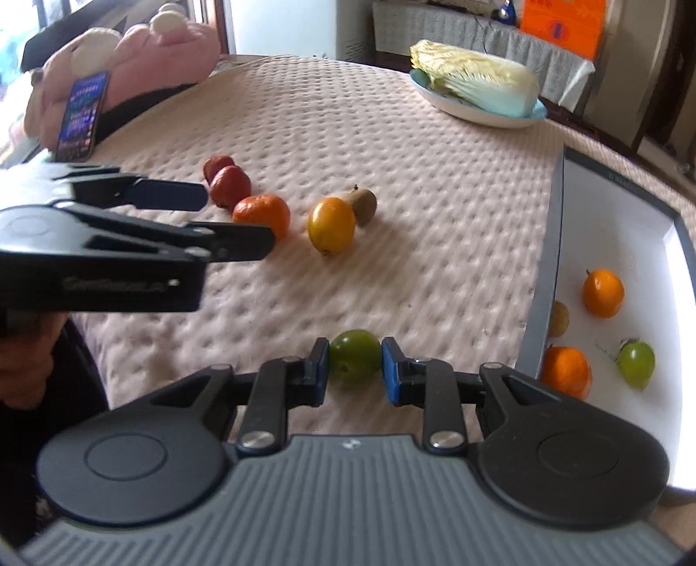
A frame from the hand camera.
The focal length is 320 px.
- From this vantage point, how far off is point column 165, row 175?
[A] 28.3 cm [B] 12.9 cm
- [A] 28.3 cm
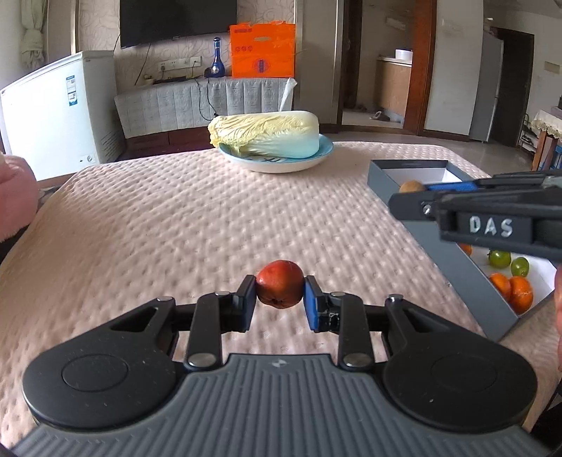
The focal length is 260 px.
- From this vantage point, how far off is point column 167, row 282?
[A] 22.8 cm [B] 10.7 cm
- [A] 22.8 cm
